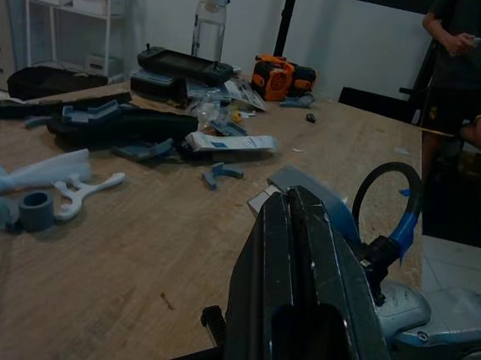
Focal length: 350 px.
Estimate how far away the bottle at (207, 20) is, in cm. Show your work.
Physical size ≈ 7.4 cm
Opposite edges: (195, 18), (225, 23)
Apparent size = sqrt((225 - 195)^2 + (23 - 18)^2) = 30 px
Distance = focal length * physical size / apparent size = 350 * 7.4 / 30 = 86.3 cm
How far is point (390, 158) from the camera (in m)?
0.701
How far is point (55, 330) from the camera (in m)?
0.246
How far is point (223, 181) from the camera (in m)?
0.478
